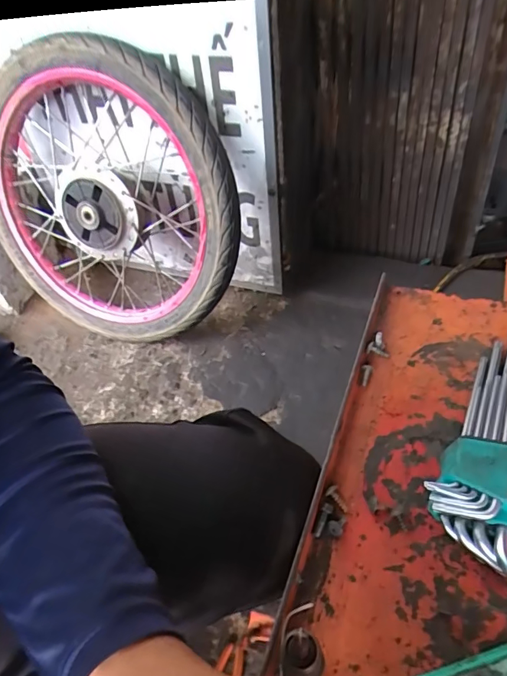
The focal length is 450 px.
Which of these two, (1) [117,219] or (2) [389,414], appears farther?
(1) [117,219]

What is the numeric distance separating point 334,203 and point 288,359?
16.65 inches

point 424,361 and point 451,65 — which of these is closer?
point 424,361

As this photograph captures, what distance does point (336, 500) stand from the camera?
28.8cm

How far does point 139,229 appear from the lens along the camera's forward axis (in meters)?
0.862

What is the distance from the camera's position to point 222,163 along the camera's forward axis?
2.526 ft

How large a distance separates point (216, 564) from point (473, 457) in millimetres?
169

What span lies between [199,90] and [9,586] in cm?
75.3

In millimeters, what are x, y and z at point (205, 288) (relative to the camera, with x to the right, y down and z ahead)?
(-88, -88, 838)

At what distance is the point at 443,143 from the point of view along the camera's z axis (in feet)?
3.053

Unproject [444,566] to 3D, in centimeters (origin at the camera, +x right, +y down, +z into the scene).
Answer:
(11.3, 13.5, 25.5)

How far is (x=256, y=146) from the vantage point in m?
0.786

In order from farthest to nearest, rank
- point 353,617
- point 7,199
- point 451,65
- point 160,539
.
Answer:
point 7,199 > point 451,65 > point 160,539 > point 353,617

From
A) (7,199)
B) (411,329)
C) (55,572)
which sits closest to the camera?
(55,572)

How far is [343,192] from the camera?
1063 mm

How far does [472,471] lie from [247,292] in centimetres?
83.8

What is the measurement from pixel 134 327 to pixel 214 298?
0.207 metres

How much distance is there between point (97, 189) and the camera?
0.814m

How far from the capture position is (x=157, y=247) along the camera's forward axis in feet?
3.439

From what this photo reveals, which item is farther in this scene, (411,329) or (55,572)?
(411,329)

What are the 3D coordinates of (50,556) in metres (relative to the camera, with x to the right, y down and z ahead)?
(-0.094, 0.102, 0.208)

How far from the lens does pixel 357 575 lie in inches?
10.17

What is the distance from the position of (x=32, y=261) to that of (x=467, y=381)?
0.900 m
